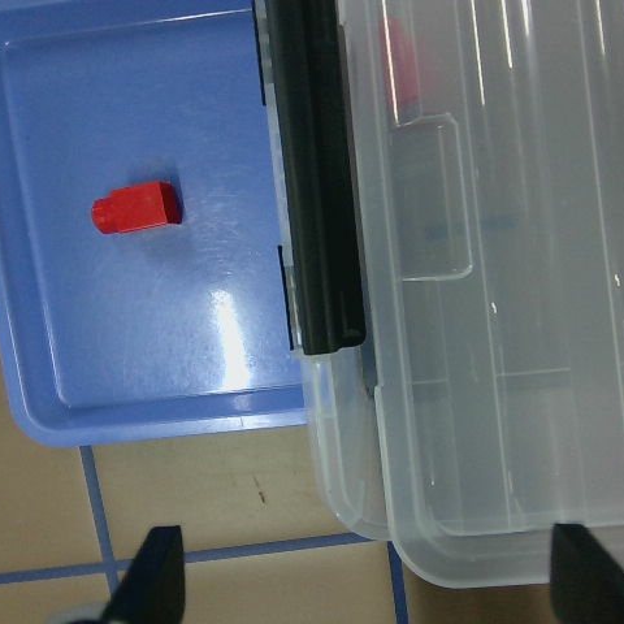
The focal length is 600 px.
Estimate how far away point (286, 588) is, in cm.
50.5
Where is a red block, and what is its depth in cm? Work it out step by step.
Position in the image: (141, 207)
Opposite edges: (93, 215), (177, 200)
Size in the image = √((177 − 93)² + (215 − 200)²) = 85 px
Physical size ≈ 6.1 cm
Distance from the camera = focal length × physical size ÷ size in the image = 600 × 6.1 ÷ 85 = 43.1 cm
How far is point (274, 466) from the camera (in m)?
0.489
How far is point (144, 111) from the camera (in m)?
0.452
